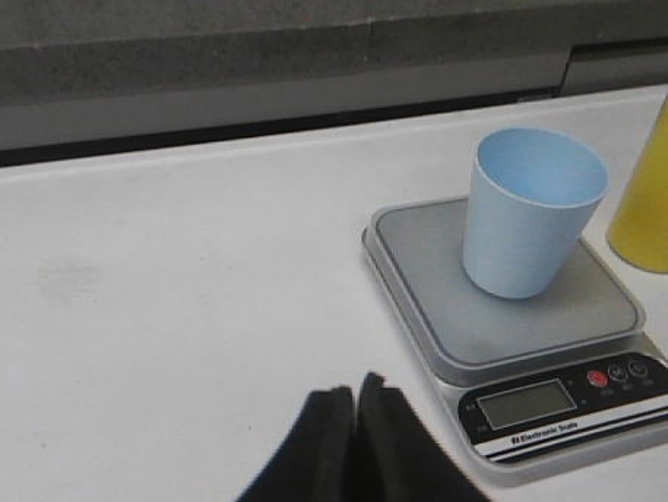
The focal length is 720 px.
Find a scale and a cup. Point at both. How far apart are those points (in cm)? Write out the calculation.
Scale: pixel (551, 382), depth ≈ 41.9 cm
Cup: pixel (538, 185), depth ≈ 44.0 cm
Difference in the image plane ≈ 11.8 cm
Depth difference = 44.0 - 41.9 = 2.1 cm
Distance = √(difference in the image plane² + depth difference²) = √(11.8² + 2.1²) = 12.0 cm
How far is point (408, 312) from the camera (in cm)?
43.8
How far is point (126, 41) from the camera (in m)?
0.511
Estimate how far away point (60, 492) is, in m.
0.364
